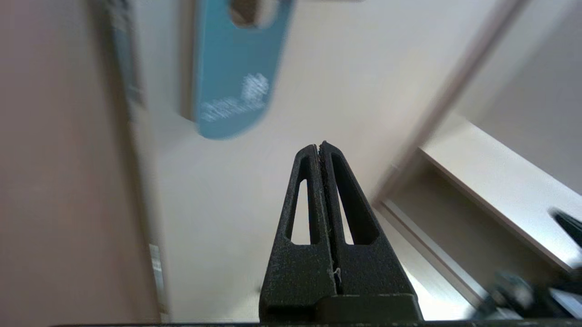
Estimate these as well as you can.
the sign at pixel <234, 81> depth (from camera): 0.275 meters
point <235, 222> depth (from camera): 0.575 meters
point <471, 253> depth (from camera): 1.247 meters
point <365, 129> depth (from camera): 0.698 meters
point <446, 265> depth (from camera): 1.190 meters
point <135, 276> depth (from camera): 0.629 meters
